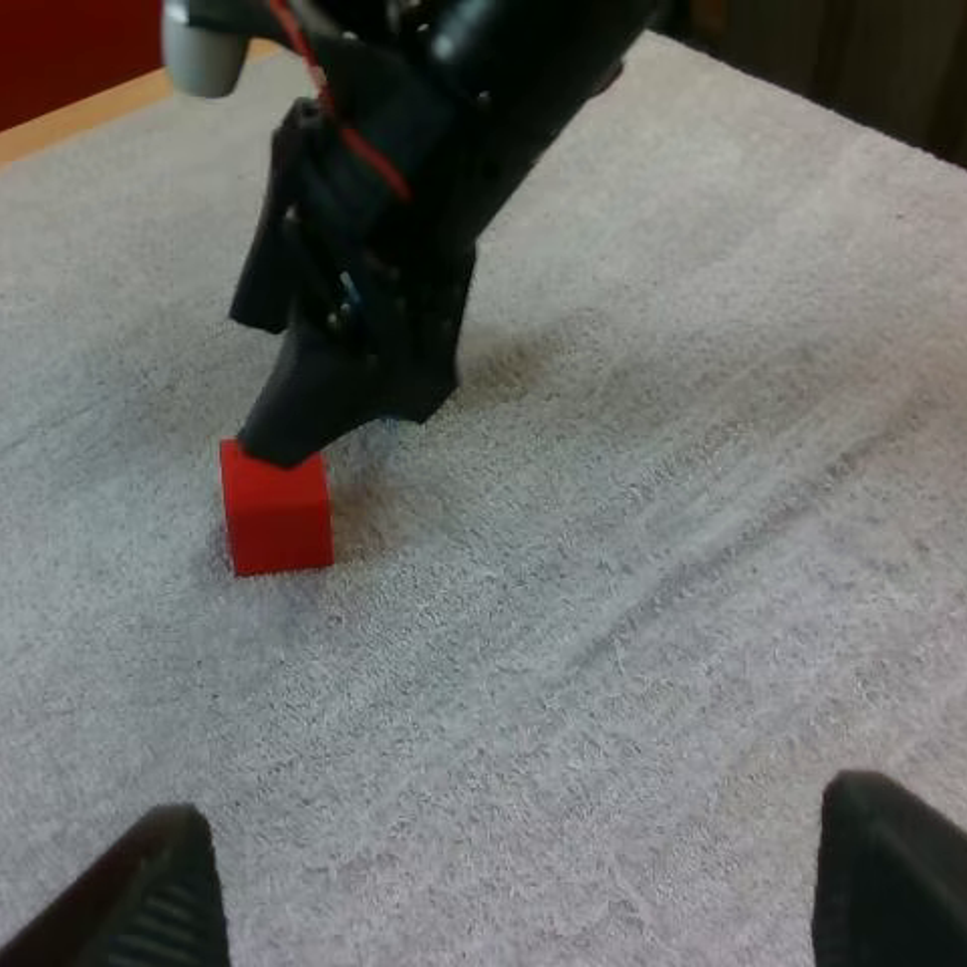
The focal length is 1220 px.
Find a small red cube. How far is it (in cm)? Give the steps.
Position in the image: (277, 508)
Opposite edges: (226, 508), (327, 498)
Apparent size = sqrt((327 - 226)**2 + (508 - 498)**2) = 101 px
True size ~ 3.7 cm
Depth = focal length * true size / apparent size = 1220 * 3.7 / 101 = 44.7 cm
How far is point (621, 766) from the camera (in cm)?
42.7
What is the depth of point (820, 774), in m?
0.425
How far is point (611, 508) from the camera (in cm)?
51.0
